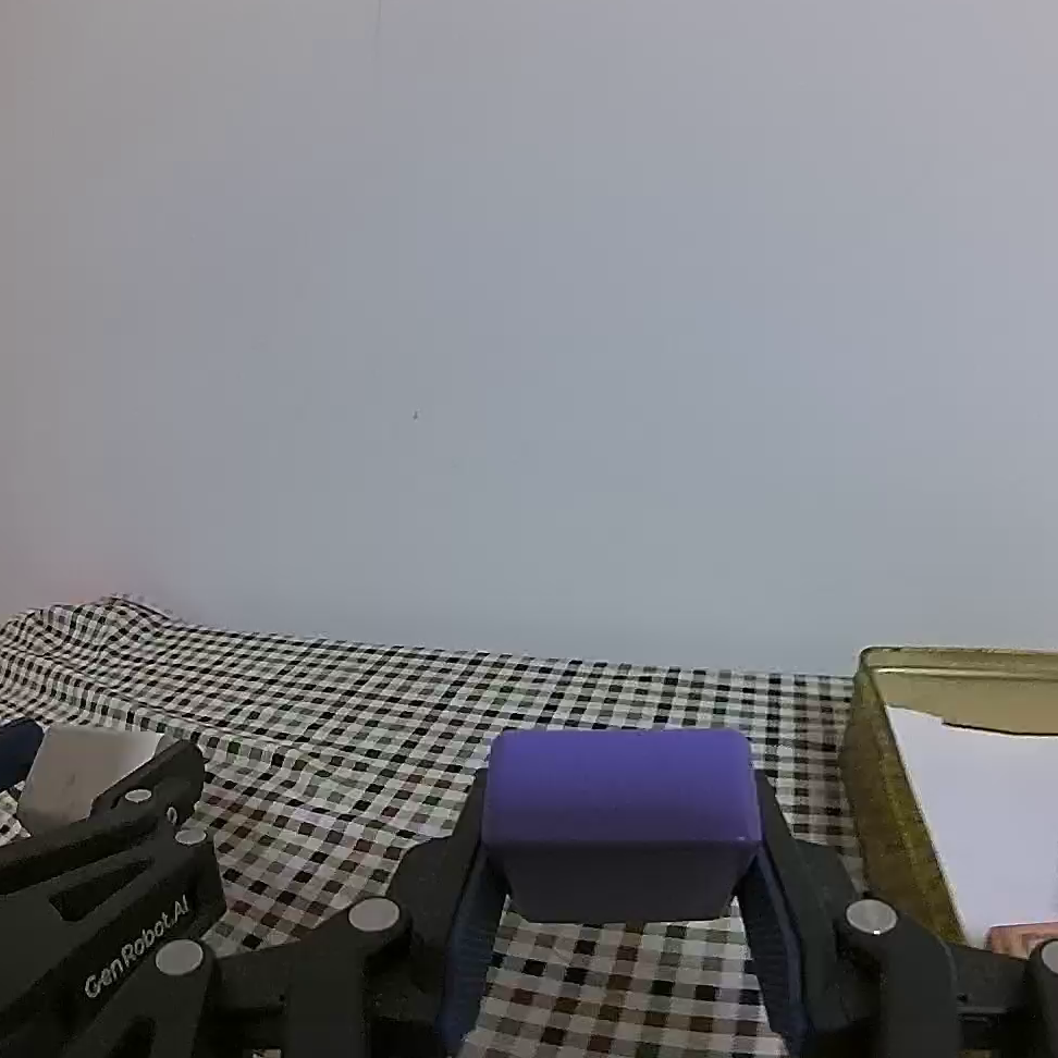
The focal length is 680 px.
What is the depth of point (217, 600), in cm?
43.2
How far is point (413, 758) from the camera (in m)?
0.31
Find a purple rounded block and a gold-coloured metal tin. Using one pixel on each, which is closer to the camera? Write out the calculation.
Purple rounded block: at (599, 825), depth ≈ 8.6 cm
Gold-coloured metal tin: at (889, 825), depth ≈ 20.9 cm
Depths: 8.6 < 20.9
Closer to the camera: purple rounded block
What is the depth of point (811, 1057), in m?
0.06
